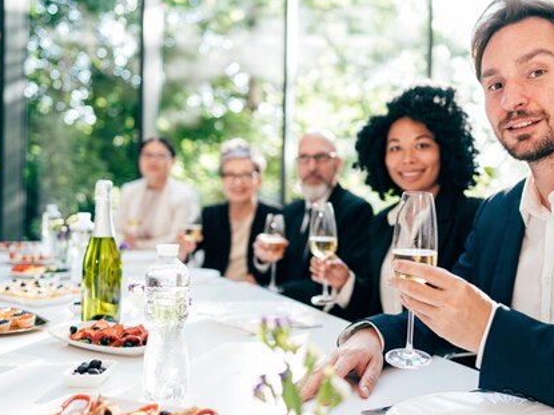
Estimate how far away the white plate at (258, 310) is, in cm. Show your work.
Edges: (208, 317), (318, 317)
True size ≈ 32.8 cm
Size in pixels = 318 − 208 = 110 px
Focal length ≈ 620 px
Depth = focal length × true size / size in pixels = 620 × 32.8 / 110 = 184.9 cm
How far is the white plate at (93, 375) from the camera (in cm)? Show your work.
Edges: (65, 373), (112, 373)
True size ≈ 8.6 cm
Size in pixels = 112 − 65 = 47 px
Depth = focal length × true size / size in pixels = 620 × 8.6 / 47 = 113.4 cm
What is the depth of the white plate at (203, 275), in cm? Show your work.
Edges: (189, 276), (219, 273)
True size ≈ 12.9 cm
Size in pixels = √((219 − 189)² + (276 − 273)²) = 30 px
Depth = focal length × true size / size in pixels = 620 × 12.9 / 30 = 266.6 cm
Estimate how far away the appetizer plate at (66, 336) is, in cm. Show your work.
Edges: (47, 329), (145, 345)
True size ≈ 22.2 cm
Size in pixels = √((145 − 47)² + (345 − 329)²) = 99 px
Depth = focal length × true size / size in pixels = 620 × 22.2 / 99 = 139.0 cm
